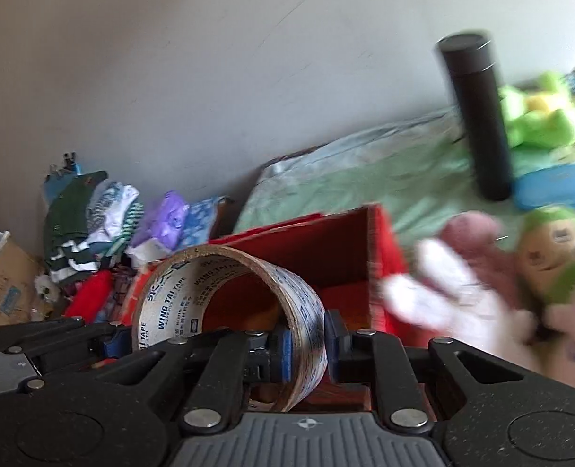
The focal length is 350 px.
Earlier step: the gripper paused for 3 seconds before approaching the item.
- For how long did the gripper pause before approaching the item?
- 3 seconds
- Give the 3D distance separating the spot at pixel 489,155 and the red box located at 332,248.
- 21.3 cm
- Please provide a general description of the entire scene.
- A black gripper in the foreground is positioned around a ring-like object with an open centre, in front of an open red box. Assorted packets and small items lie on the left, while blurred soft-looking objects and a tall black cylinder appear on the right. A plain grey surface extends behind them.
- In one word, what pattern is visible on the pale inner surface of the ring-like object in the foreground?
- Lines
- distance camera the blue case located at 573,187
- 29.2 cm
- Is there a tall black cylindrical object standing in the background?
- Yes, a tall black cylindrical object stands in the background on the right.
